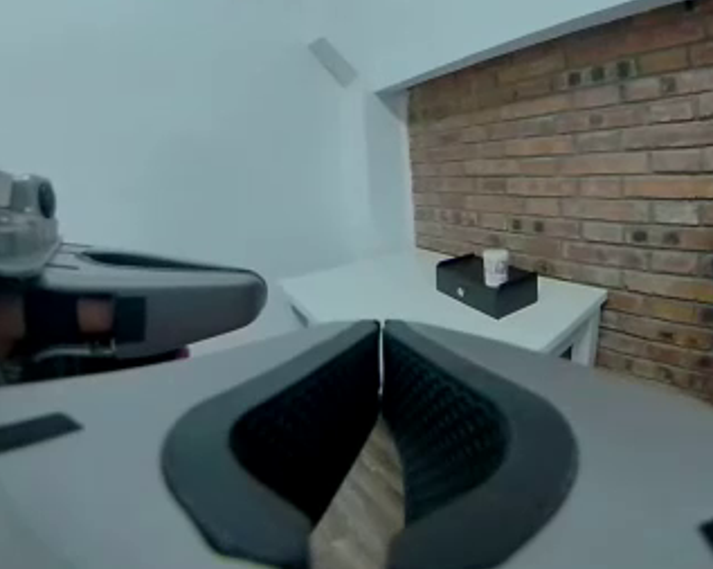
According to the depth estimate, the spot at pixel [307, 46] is 1112 millimetres from the camera.
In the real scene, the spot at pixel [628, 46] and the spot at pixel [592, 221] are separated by 458 millimetres, point to point.
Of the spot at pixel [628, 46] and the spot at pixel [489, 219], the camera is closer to the spot at pixel [628, 46].
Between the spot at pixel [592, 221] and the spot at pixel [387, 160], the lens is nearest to the spot at pixel [592, 221].
